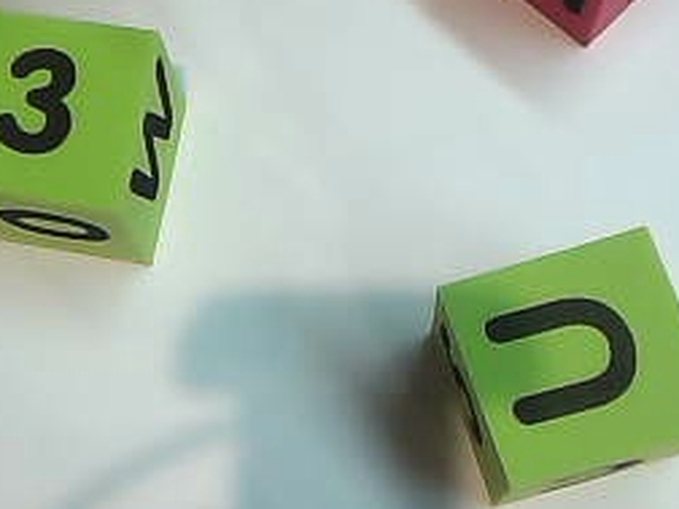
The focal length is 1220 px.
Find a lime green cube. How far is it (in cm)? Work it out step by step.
Position in the image: (63, 154)
Edge pixels: (45, 243), (85, 23)
Size in the image = sqrt((85 - 45)**2 + (243 - 23)**2) = 224 px
Actual size ~ 6.3 cm
Depth = focal length * actual size / size in the image = 1220 * 6.3 / 224 = 34.3 cm
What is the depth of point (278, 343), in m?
0.35
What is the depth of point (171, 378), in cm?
34.7
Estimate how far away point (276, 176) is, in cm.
36.1
